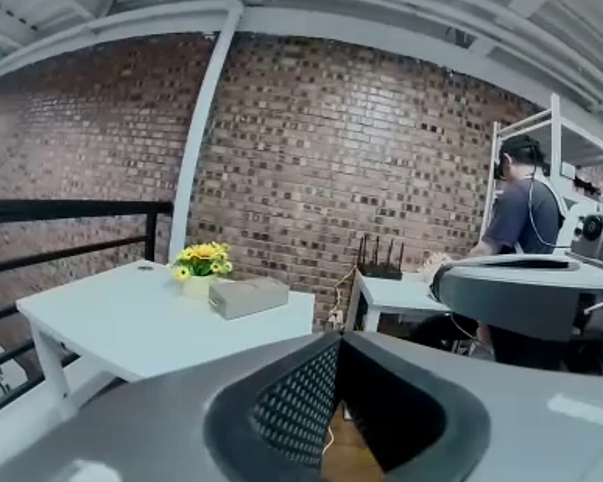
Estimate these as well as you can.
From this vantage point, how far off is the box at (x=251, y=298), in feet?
2.3 ft
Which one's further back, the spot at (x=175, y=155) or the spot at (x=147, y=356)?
the spot at (x=175, y=155)
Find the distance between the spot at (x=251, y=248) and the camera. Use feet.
5.3 ft
